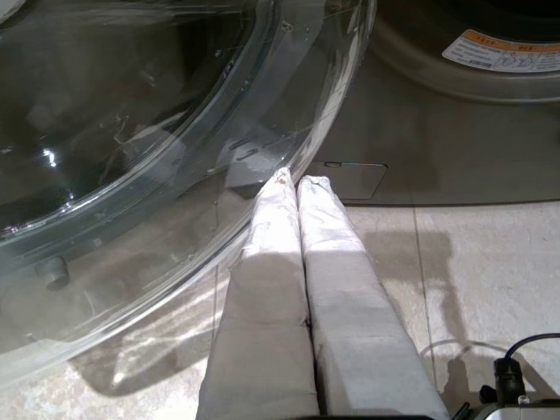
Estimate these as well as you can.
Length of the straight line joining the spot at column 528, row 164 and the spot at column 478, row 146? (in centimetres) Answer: 11.3
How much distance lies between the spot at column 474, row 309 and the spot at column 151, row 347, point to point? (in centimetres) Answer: 50.9
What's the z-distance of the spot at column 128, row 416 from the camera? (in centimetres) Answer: 62.9
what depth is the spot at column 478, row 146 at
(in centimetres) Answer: 63.7
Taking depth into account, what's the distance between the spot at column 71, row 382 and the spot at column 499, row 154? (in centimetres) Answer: 69.9
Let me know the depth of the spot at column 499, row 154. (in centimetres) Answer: 66.0
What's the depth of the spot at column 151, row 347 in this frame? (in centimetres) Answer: 67.2
